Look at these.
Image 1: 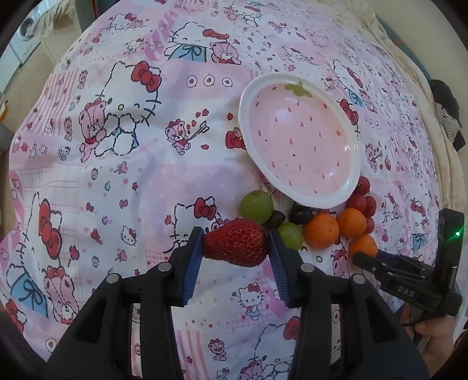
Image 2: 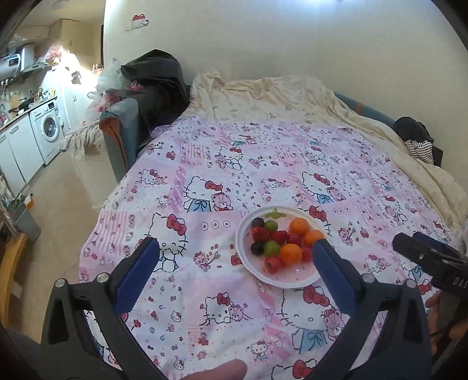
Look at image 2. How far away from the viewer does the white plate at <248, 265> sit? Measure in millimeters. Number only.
288
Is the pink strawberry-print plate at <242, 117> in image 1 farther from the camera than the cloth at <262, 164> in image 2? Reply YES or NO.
NO
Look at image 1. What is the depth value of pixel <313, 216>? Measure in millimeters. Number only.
191
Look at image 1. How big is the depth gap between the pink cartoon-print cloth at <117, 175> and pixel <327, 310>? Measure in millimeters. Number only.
90
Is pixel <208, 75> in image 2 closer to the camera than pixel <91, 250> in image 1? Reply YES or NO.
NO
